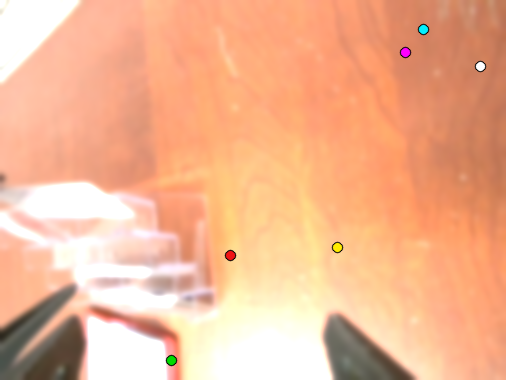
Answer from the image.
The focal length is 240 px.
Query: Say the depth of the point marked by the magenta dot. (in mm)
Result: The depth is 175mm.
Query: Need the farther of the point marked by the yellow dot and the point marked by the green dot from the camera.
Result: The farther one is the point marked by the green dot.
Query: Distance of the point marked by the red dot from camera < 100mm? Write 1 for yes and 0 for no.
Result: 0
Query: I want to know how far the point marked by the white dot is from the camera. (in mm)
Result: It's 163mm away.
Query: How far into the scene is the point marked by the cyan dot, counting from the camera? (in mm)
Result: That's 172mm.
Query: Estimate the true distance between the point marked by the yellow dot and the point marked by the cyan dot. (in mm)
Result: It's about 138mm.
